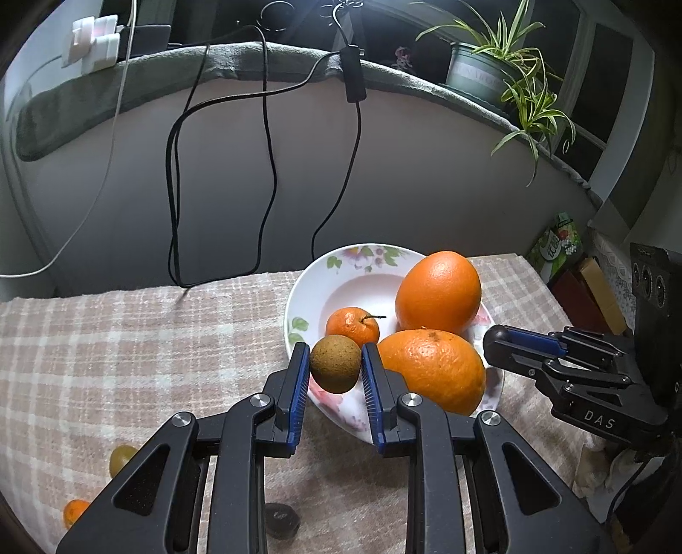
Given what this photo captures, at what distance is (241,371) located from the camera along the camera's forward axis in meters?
0.166

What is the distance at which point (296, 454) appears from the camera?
0.450ft

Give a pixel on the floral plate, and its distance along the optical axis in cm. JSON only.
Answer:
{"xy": [341, 273], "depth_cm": 21.5}

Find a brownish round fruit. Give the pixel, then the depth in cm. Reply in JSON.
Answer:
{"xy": [336, 363], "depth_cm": 10.9}

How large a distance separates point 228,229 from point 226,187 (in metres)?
0.063

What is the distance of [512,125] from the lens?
338 mm

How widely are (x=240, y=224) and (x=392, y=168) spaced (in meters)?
0.224

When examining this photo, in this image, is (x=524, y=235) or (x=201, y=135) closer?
(x=201, y=135)

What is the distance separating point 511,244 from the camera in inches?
23.44

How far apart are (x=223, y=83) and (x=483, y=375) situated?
32.1 centimetres

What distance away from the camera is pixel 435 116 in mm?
287

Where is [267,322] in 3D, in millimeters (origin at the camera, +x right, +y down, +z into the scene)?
(-54, 30, 198)

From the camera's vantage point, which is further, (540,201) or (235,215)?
(540,201)

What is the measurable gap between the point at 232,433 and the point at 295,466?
97 millimetres

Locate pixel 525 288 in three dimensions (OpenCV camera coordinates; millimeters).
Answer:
(279, 7, 313)

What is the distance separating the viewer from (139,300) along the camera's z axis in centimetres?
17.7

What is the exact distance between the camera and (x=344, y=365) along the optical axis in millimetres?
110

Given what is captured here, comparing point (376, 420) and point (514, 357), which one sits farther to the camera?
point (514, 357)

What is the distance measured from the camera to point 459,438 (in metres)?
0.063
